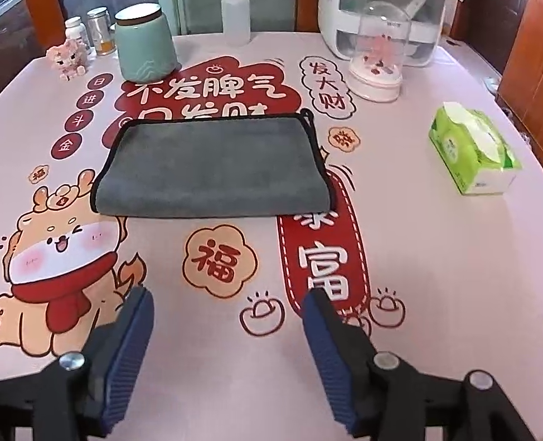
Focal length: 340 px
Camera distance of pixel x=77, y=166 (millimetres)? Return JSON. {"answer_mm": 444}
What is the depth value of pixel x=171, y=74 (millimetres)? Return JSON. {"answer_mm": 601}
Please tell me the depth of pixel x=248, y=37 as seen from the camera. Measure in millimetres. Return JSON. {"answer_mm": 683}
